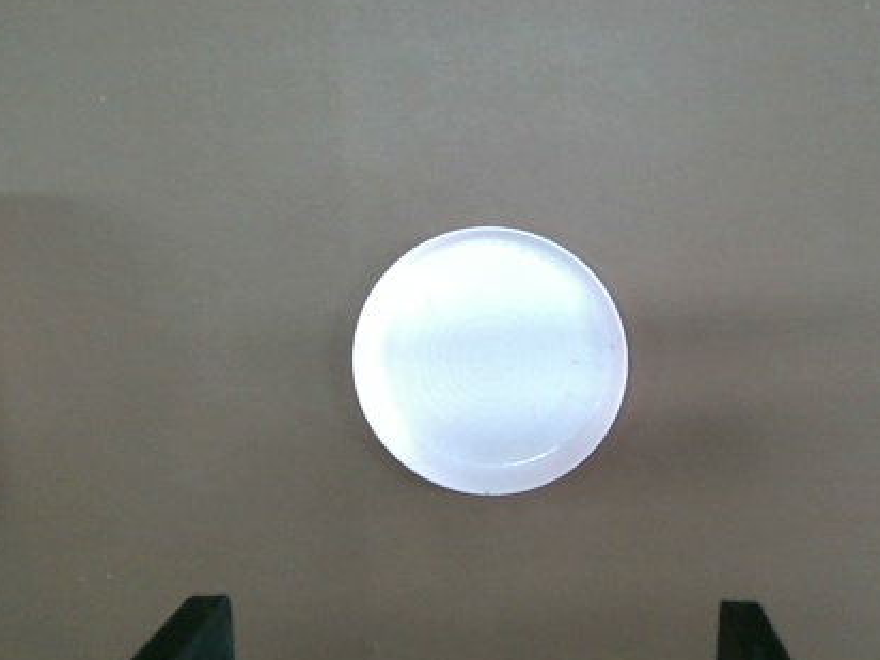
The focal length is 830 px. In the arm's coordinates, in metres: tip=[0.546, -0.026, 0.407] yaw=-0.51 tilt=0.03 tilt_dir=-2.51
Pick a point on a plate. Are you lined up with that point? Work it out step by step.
Plate: at (488, 336)
Where the gripper would land: (524, 323)
Gap right in the image ≈ -0.025 m
Gap up in the image ≈ -0.008 m
Image right, in the arm's axes = (cos(yaw), sin(yaw)) = (cos(-0.51), sin(-0.51)) = (0.873, -0.488)
Image up, in the arm's axes = (-sin(yaw), cos(yaw)) = (0.488, 0.873)
Move = gap right · image right + gap up · image up = -0.025 · (0.873, -0.488) + (-0.008) · (0.488, 0.873) = (-0.026, 0.005) m
Target = tip + move = (0.546, -0.026) + (-0.026, 0.005) = (0.520, -0.021) m
Distance to move = √((-0.026)² + 0.005²) = 0.026 m
Lined up (within 0.02 m)? 0.026 ≥ 0.02, so no
